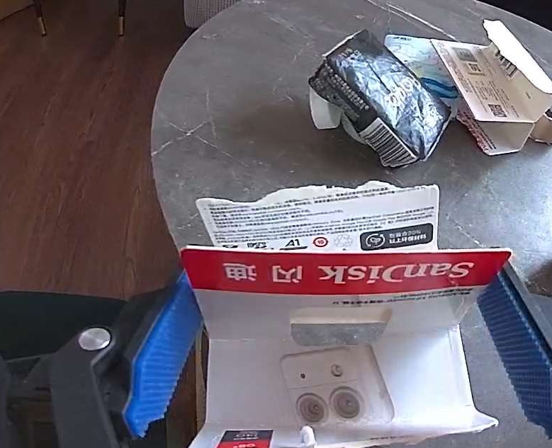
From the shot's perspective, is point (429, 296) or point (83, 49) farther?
point (83, 49)

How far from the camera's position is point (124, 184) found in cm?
87.7

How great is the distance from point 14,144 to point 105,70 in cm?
35.5

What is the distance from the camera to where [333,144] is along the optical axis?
23.6 cm

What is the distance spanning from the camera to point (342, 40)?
12.34 inches

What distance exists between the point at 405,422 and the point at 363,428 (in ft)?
0.04

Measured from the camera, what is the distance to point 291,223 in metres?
0.13

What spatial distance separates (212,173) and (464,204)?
0.432 feet

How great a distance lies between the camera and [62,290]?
0.71 meters

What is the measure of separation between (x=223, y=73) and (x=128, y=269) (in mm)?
573

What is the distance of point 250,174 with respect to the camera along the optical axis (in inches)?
8.52

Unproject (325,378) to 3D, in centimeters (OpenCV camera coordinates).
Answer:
(1.3, 4.5, 11.9)

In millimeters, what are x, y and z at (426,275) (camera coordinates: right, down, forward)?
(36, 14, 102)

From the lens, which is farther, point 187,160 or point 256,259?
point 187,160

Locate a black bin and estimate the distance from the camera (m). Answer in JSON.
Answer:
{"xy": [14, 329], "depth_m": 0.398}

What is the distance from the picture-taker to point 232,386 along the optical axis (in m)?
0.12

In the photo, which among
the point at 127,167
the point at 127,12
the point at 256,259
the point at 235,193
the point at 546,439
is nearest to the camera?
the point at 256,259

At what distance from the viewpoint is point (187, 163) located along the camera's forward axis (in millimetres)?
217
